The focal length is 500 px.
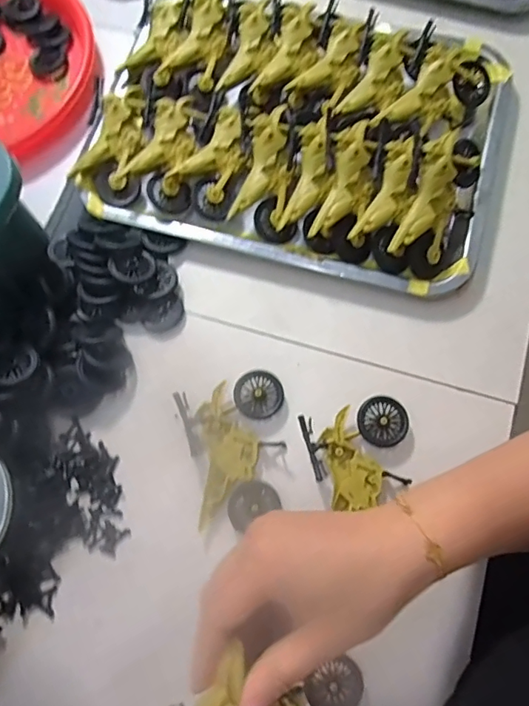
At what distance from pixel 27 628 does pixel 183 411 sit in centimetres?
18.7

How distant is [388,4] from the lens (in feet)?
1.658

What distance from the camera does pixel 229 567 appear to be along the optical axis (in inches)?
8.94

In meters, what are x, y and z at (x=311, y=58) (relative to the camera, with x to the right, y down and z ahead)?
(0.042, -0.265, 0.446)

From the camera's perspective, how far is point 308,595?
215 millimetres

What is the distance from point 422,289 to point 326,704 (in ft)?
0.987

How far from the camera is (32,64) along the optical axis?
488mm

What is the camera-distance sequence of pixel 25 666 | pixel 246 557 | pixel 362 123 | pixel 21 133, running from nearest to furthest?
pixel 246 557 < pixel 25 666 < pixel 362 123 < pixel 21 133

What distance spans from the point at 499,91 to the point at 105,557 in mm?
513

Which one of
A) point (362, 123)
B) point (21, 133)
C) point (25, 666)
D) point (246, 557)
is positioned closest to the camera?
point (246, 557)

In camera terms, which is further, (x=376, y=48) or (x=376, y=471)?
(x=376, y=48)

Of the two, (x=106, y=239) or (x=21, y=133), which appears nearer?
(x=106, y=239)

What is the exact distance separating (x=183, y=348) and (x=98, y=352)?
6.6cm

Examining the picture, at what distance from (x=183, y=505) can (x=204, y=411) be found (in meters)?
0.072

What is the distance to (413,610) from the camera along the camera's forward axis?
33.6 centimetres

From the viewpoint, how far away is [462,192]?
41.6 centimetres

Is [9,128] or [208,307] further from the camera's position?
[9,128]

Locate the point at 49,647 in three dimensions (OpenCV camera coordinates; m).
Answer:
(-0.152, 0.209, 0.353)

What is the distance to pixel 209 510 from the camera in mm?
363

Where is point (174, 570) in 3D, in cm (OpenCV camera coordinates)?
(-6.6, 15.9, 36.3)

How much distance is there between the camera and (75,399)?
15.23 inches

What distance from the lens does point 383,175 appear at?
40.1 centimetres

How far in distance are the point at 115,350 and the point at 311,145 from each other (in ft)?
0.754
